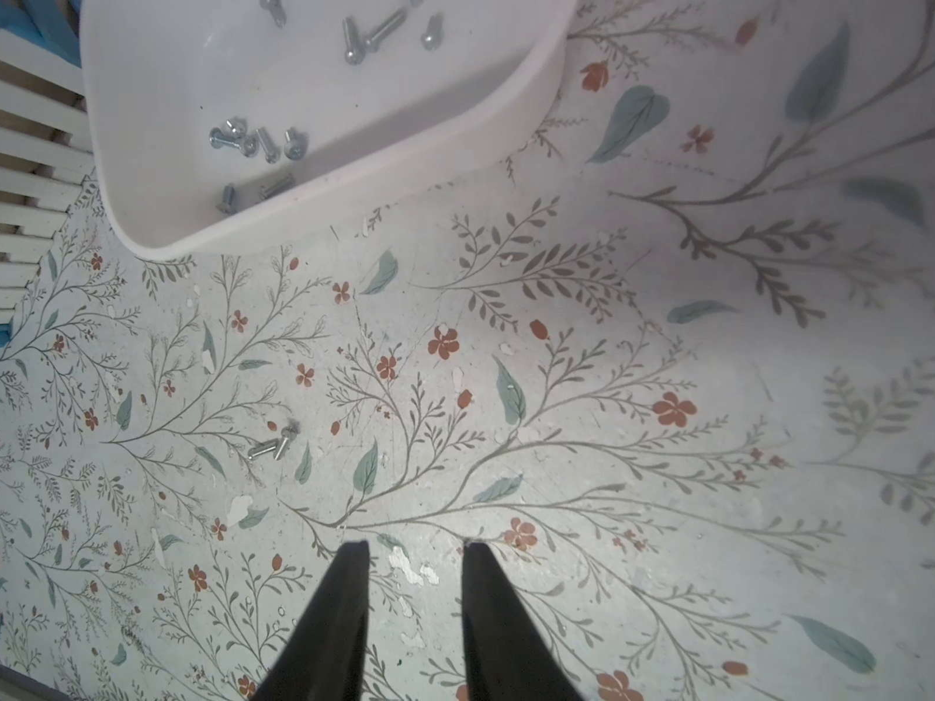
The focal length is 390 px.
the small silver screw at 295,142 left/right of gripper: left
fingertip approach distance the small silver screw at 295,142 (centimeters): 19.1
